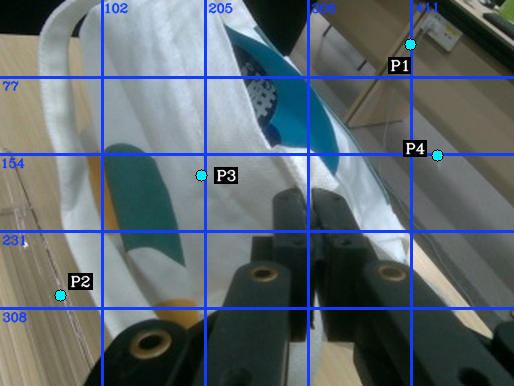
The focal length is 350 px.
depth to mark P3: 0.149 m
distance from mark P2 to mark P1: 1.539 m
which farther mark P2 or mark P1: mark P1
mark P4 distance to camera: 1.916 m
